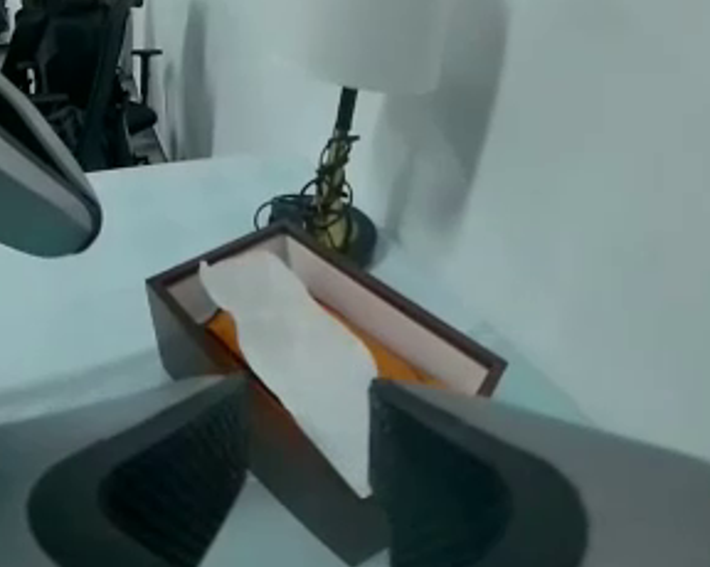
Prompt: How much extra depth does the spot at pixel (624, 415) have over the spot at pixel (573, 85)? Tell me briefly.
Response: Relative to the spot at pixel (573, 85), the spot at pixel (624, 415) is further back by 4.5cm.

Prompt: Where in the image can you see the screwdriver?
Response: I can't spot any screwdriver.

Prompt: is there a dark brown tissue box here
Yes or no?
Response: yes

